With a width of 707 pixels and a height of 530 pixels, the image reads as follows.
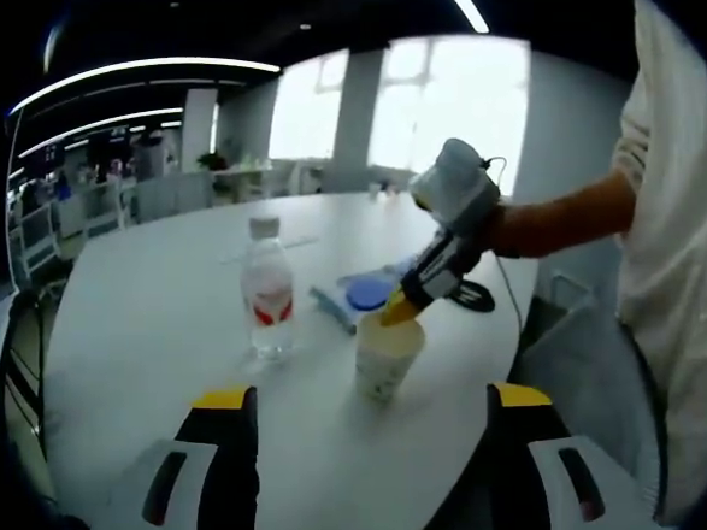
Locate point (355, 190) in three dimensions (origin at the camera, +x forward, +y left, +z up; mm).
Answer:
(3205, -27, 954)

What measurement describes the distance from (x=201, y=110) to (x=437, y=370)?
608.3 cm

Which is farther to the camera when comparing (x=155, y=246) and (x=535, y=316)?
(x=535, y=316)

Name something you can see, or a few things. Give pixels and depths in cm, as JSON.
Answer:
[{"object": "white table", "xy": [161, 321], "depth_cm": 32.3}, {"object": "cup", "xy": [387, 358], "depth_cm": 21.9}]

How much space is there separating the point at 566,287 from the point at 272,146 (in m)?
4.657

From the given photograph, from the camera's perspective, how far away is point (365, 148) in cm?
296.0

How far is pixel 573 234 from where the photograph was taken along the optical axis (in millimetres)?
182

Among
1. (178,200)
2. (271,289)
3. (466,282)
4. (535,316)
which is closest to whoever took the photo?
(271,289)

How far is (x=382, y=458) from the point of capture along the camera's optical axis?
19.2cm

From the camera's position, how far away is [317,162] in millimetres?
3515

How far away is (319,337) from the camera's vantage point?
13.84 inches

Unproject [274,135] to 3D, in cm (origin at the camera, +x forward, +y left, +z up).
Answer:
(403.7, 144.3, 234.1)

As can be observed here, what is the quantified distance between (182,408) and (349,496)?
0.198 metres

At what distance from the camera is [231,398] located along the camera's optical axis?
8.8cm

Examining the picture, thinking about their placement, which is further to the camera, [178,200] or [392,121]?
[392,121]

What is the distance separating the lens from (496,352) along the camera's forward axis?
0.346m

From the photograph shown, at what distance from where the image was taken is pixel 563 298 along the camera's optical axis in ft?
4.023

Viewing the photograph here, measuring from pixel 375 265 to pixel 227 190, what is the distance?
14.614 ft
